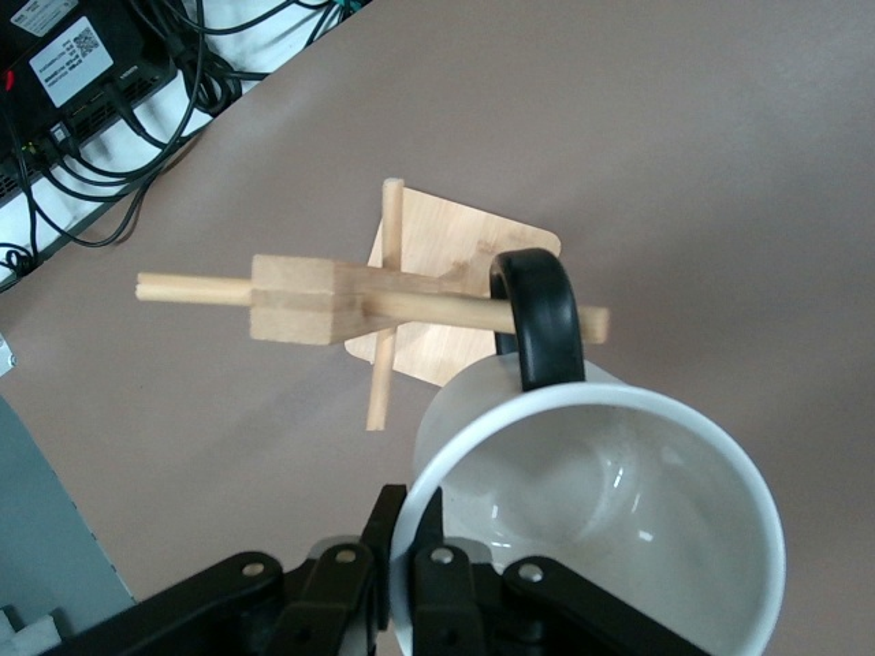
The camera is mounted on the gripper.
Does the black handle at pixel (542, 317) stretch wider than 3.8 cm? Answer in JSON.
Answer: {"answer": false}
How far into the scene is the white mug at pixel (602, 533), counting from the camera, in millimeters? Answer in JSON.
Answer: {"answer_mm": 188}
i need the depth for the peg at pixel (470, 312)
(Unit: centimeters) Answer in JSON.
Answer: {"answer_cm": 16.4}
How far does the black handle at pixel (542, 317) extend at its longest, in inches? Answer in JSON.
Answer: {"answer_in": 1.4}
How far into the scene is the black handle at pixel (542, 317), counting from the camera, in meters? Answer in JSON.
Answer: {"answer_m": 0.130}
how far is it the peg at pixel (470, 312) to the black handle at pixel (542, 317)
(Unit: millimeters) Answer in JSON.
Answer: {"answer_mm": 38}
